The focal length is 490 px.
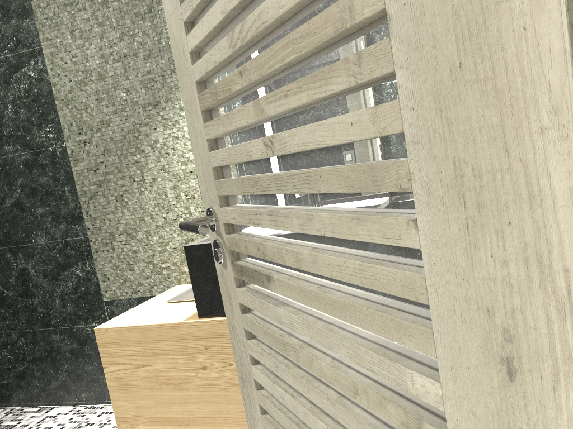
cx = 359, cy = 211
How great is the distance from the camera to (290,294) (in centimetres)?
89

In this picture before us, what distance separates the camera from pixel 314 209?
791 millimetres

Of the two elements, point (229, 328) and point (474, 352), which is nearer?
point (474, 352)

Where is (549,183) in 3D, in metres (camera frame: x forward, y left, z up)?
(0.39, -0.15, 0.02)

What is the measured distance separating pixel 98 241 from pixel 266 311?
232 cm

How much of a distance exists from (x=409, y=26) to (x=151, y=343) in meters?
2.07

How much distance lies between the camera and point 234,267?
1.15m

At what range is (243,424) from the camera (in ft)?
6.91

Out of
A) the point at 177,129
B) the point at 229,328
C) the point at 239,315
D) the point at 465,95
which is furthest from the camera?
the point at 177,129

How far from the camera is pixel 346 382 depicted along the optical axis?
773 millimetres

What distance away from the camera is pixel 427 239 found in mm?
532

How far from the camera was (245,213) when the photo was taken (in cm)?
101

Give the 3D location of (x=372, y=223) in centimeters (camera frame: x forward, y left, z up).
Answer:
(62, -2, -2)

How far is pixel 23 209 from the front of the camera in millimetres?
2991

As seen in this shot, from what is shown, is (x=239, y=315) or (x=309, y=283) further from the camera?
(x=239, y=315)

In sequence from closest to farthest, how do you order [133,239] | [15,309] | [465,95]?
[465,95], [133,239], [15,309]

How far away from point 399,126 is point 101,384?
326 centimetres

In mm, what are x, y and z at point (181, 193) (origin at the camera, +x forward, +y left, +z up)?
(2717, 994, 96)

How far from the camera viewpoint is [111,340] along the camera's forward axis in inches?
86.4

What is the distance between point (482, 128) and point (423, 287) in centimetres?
20

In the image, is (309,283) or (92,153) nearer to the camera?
(309,283)

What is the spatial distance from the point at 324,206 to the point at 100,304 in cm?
275

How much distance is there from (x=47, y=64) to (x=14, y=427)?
2190 millimetres
